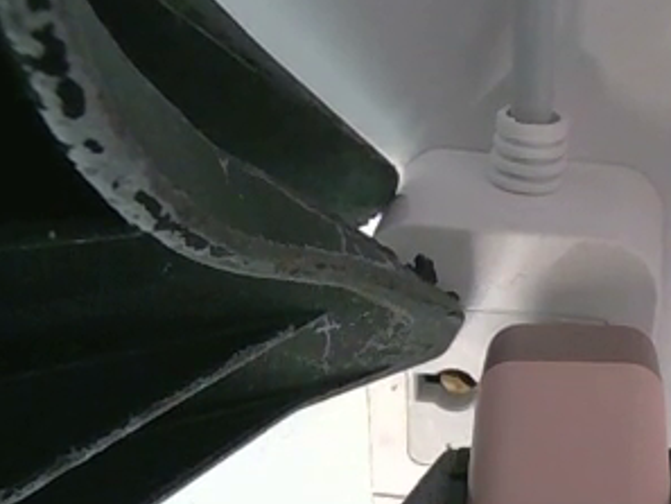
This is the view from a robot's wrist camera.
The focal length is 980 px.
Prompt: Say the depth of the spot at <80, 272>. Give it in meters. Number only.
Response: 0.103

Prompt: what is distance between the spot at <57, 335> and the spot at <224, 421>
Give it in meters. Number only.
Response: 0.036

Prompt: Let me check the distance from the spot at <552, 48> to the spot at <367, 161>. Give it in meters. Number only.
Response: 0.038

Prompt: Work out how far the spot at <57, 335> is from the camera's viewpoint. Give it in meters. Number only.
Response: 0.110

Prompt: What's nearer the camera in this picture, the spot at <157, 16> or the spot at <387, 398>?
Response: spot at <157, 16>

